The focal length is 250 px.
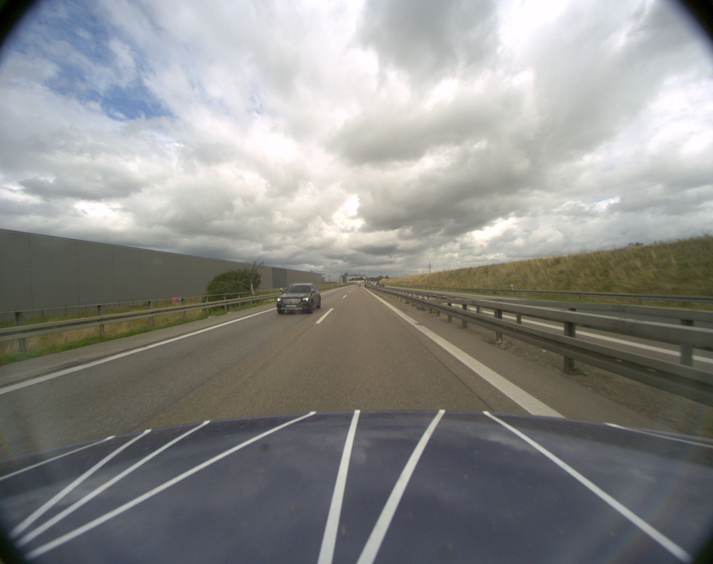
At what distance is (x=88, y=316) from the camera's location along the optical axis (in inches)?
1325

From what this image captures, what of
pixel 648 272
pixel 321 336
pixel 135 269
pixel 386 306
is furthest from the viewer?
pixel 135 269

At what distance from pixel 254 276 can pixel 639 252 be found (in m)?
41.5

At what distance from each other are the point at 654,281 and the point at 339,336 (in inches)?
1164

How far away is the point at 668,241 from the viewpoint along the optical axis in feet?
82.2

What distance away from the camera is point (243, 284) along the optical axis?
2689cm

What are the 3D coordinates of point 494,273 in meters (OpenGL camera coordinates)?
(27.58, 2.24, -50.67)

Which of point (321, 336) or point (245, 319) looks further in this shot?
point (245, 319)

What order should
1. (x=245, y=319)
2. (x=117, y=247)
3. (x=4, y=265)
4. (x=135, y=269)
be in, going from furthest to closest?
(x=135, y=269) → (x=117, y=247) → (x=4, y=265) → (x=245, y=319)

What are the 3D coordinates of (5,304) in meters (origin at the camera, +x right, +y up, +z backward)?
(-59.75, -3.28, -42.51)

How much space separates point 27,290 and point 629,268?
89226mm

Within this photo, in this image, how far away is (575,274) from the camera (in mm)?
30542

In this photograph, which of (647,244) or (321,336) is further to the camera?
(647,244)

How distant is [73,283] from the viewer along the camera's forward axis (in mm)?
52122

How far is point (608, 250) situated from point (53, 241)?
91.9 meters

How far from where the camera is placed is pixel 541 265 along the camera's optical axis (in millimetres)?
39247

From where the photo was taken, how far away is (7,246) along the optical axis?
4289 centimetres

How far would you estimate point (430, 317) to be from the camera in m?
11.8

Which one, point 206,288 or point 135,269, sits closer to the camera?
point 206,288

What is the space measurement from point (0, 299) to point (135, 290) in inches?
962

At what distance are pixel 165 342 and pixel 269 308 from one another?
10.5 meters

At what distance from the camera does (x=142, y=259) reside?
6866 centimetres

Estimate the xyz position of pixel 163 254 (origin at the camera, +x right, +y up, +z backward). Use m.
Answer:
(-58.62, 8.97, -75.47)
